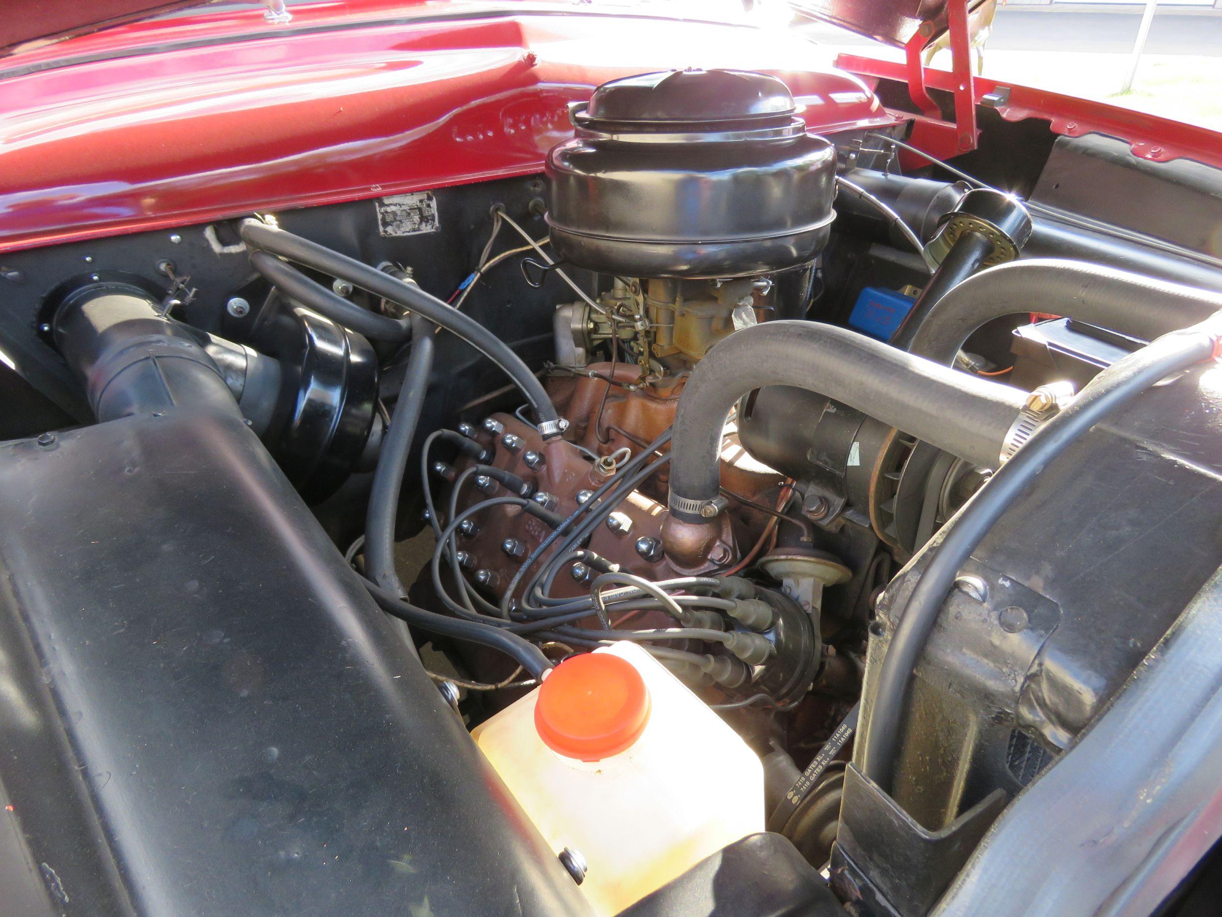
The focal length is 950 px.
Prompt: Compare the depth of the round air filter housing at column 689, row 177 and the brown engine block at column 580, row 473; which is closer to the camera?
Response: The round air filter housing is in front.

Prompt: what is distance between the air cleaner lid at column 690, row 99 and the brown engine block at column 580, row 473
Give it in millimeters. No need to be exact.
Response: Around 396 millimeters, point to point.

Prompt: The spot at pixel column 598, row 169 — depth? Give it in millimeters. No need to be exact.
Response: 813 millimeters.

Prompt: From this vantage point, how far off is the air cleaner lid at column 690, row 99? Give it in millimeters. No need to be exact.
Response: Roughly 799 millimeters from the viewpoint.

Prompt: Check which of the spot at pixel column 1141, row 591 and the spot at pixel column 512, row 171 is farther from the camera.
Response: The spot at pixel column 512, row 171 is the more distant one.

